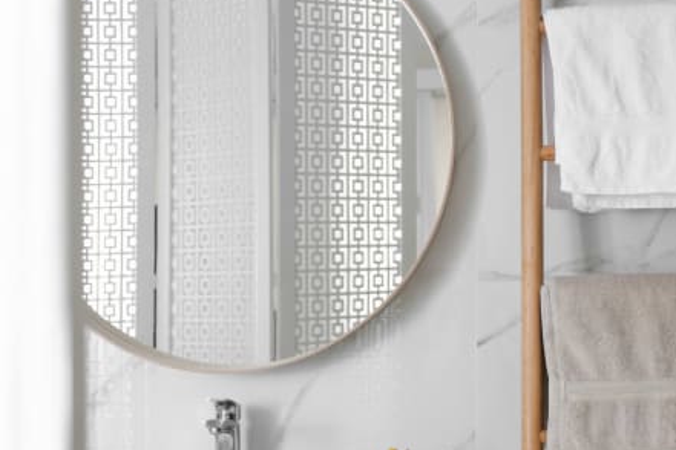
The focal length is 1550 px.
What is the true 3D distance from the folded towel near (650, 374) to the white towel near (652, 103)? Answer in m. 0.44
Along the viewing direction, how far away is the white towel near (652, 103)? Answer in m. 2.50
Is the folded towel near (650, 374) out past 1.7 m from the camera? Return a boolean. true
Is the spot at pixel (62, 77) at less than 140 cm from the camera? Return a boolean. true
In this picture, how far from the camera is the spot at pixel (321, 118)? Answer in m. 2.64
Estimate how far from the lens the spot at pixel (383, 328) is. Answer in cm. 265
